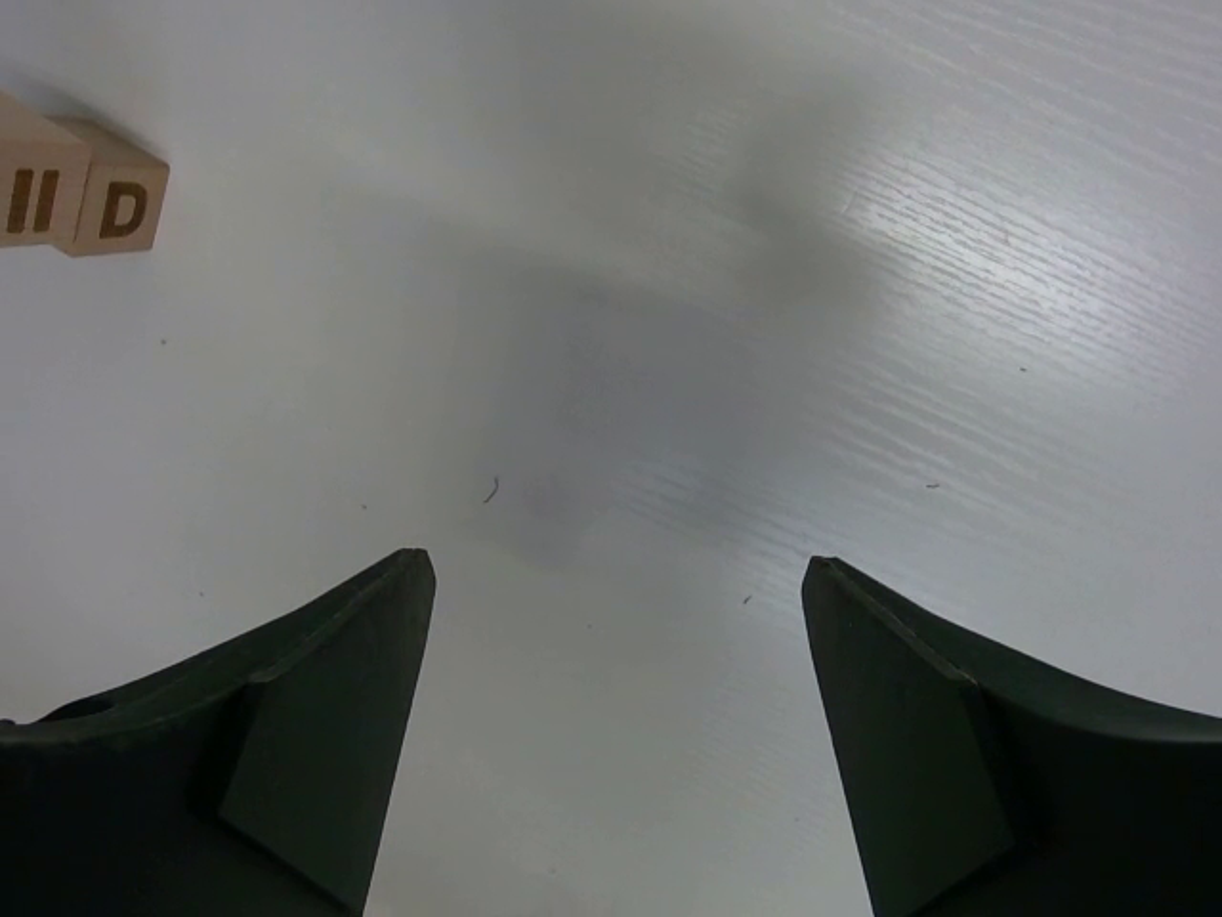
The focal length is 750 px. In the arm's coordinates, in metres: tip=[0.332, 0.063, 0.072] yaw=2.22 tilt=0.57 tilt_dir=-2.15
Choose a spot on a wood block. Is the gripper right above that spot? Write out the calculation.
Wood block: at (125, 186)
Spot straight below the gripper: (674, 448)
Error right in the image: about -0.166 m
Error up in the image: about 0.078 m
Image right, in the arm's axes = (cos(yaw), sin(yaw)) = (cos(2.22), sin(2.22)) = (-0.605, 0.797)
Image up, in the arm's axes = (-sin(yaw), cos(yaw)) = (-0.797, -0.605)
Move = error right * image right + error up * image up = -0.166 * (-0.605, 0.797) + 0.078 * (-0.797, -0.605) = (0.038, -0.179) m
New position = tip + move = (0.332, 0.063) + (0.038, -0.179) = (0.370, -0.116) m
Distance to move = sqrt(0.038^2 + (-0.179)^2) = 0.183 m
Lined up (within 0.02 m)? 0.183 >= 0.02, so no
